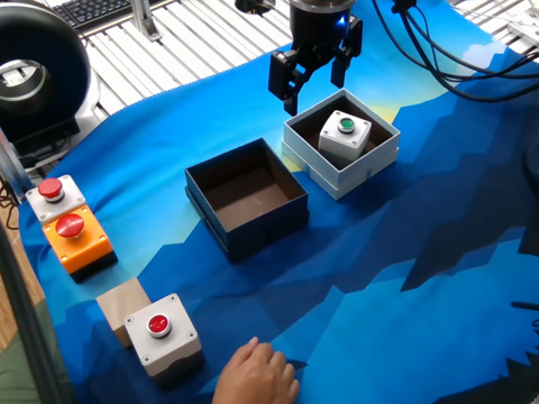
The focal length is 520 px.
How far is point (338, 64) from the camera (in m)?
0.735
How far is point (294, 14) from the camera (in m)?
0.622
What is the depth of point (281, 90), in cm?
66.4
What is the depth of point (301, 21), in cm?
61.9
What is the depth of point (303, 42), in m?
0.640
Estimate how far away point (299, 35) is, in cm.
63.5
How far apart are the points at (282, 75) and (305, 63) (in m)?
0.041
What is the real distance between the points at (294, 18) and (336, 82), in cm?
15.4
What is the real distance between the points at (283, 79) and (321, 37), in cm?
6.9
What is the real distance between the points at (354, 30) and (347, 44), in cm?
3.8
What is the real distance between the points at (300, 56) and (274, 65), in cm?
3.4
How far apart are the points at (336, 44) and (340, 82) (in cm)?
8.9
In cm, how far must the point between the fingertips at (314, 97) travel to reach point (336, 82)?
4.3
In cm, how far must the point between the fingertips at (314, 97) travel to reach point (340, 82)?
4.5
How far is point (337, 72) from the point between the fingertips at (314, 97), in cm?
4.8
